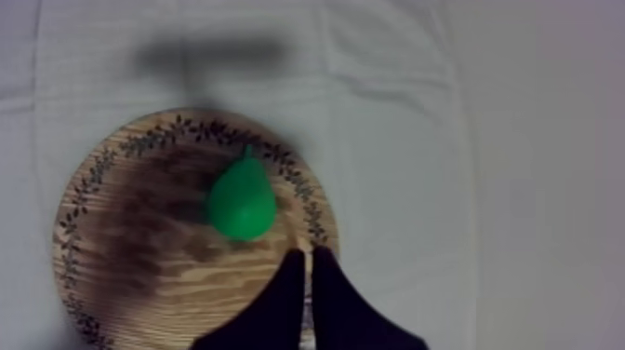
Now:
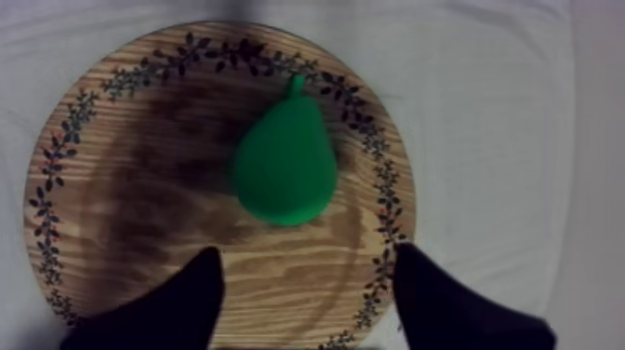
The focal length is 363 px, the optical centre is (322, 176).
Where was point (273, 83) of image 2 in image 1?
[233, 149]
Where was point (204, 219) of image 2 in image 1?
[186, 242]
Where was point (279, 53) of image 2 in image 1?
[236, 130]
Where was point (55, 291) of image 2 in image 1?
[70, 295]
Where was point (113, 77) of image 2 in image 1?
[127, 141]
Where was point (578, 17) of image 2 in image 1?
[469, 84]
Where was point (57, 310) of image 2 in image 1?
[70, 310]
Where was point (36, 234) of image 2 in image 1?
[62, 248]
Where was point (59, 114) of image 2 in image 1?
[89, 163]
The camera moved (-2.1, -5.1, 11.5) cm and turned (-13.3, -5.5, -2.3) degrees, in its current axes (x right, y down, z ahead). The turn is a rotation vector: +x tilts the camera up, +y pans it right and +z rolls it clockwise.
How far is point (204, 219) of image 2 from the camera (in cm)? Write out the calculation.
In image 1: (186, 242)
Lens distortion: too large to triangulate
Depth ≈ 24.5 cm
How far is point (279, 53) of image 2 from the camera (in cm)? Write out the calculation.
In image 1: (236, 130)
Lens distortion: too large to triangulate
Depth ≈ 22.7 cm
